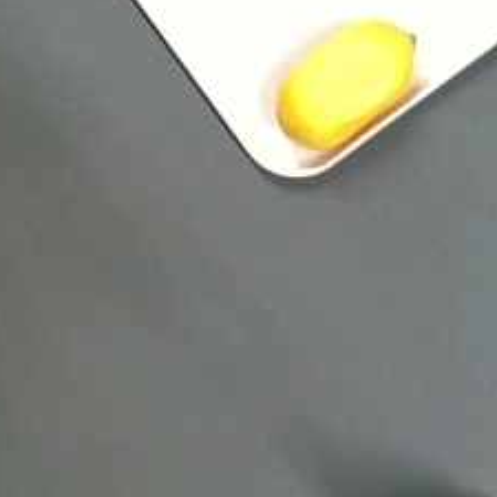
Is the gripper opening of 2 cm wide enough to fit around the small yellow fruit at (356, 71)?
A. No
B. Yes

A

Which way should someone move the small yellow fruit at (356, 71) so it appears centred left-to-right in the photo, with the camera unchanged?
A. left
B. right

A

